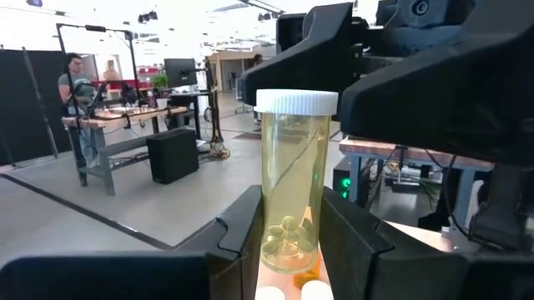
(1) What is the longest measurement of the white cap near (301, 102)?
Solution: Around 2.5 cm, longest side.
